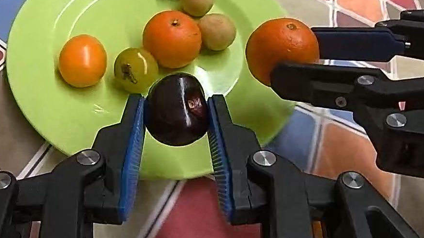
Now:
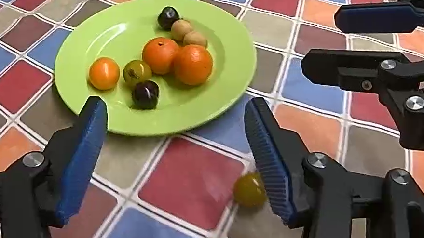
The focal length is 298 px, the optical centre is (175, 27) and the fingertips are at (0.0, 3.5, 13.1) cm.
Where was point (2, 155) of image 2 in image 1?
out of view
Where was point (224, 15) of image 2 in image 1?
out of view
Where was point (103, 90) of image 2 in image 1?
[80, 89]
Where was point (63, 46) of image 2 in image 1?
[24, 8]
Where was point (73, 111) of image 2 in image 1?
[25, 115]
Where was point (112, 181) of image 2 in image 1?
out of view
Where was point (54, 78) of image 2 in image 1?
[6, 58]
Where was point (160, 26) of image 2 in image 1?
out of view
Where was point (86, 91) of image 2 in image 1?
[53, 86]
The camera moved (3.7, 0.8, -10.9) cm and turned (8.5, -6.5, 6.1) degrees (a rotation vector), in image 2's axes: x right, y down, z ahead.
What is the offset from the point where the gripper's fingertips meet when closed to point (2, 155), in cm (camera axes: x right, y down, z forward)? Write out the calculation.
In image 1: out of view, so can't triangulate
Depth by eye ≈ 23.1 cm
Right of the camera ≈ -16.6 cm
Down from the camera ≈ 12.3 cm
Offset = (right, down, depth) − fingertips = (-16.6, 12.3, 23.1) − (0.0, 3.5, 13.1) = (-16.6, 8.8, 10.0) cm
Would the fingertips close on that exact spot? no
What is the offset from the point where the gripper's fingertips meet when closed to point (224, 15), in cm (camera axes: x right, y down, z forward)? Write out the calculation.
In image 1: out of view, so can't triangulate
Depth by eye ≈ 36.7 cm
Right of the camera = (x − centre x) × depth / focal length = (224 − 175) × 36.7 / 298 = 6.0 cm
Down from the camera = (y − centre y) × depth / focal length = (15 − 27) × 36.7 / 298 = -1.5 cm
Offset = (right, down, depth) − fingertips = (6.0, -1.5, 36.7) − (0.0, 3.5, 13.1) = (6.0, -5.0, 23.6) cm
Would the fingertips close on that exact spot? no
